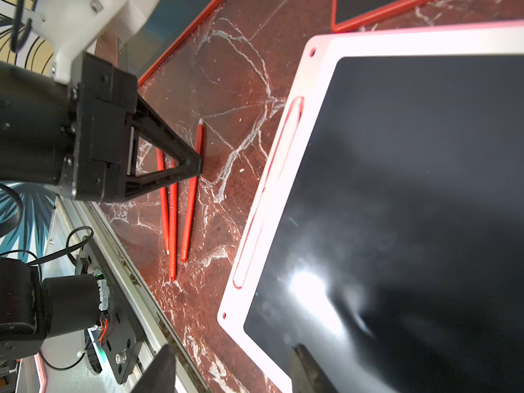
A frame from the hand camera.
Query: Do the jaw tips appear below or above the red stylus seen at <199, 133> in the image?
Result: below
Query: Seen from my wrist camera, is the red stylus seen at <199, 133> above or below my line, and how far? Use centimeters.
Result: 5.2 centimeters up
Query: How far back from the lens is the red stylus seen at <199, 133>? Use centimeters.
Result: 21.6 centimeters
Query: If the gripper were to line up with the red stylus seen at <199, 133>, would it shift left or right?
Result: left
